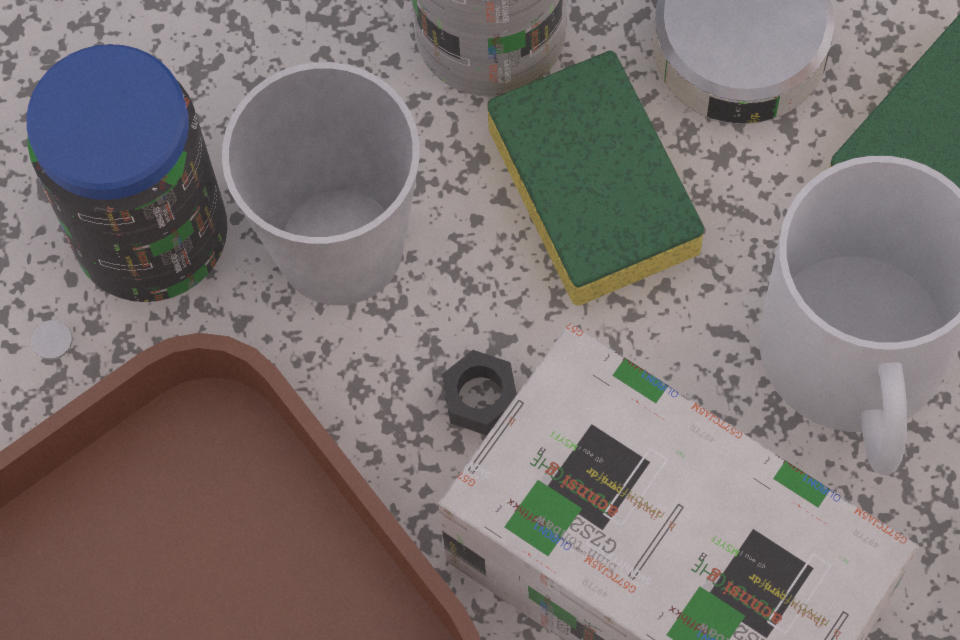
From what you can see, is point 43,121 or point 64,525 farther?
point 64,525

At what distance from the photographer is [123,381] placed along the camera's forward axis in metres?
1.156

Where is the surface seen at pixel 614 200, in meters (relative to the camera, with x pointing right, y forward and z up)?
(0.062, 1.194, 0.055)

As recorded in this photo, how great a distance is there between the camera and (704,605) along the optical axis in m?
1.060

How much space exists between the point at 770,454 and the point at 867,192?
13.6 cm

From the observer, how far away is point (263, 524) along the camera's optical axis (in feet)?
3.852

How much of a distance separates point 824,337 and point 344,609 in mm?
250

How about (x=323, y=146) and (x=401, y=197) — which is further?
(x=323, y=146)

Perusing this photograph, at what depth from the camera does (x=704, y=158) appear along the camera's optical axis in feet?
4.050

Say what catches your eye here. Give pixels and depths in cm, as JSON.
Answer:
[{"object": "cup", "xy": [325, 177], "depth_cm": 121.7}, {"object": "jar", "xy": [127, 172], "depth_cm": 109.1}]

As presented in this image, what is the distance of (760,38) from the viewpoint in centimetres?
121.7

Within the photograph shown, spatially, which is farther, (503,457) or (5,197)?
(5,197)

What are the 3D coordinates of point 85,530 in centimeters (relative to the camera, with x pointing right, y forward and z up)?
(-18.0, 117.5, -9.6)

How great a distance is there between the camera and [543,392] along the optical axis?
1.094 metres

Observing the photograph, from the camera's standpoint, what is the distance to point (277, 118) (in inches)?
45.54

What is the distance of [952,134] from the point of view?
1200mm

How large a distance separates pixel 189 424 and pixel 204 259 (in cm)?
7.7

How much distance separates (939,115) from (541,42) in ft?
0.620
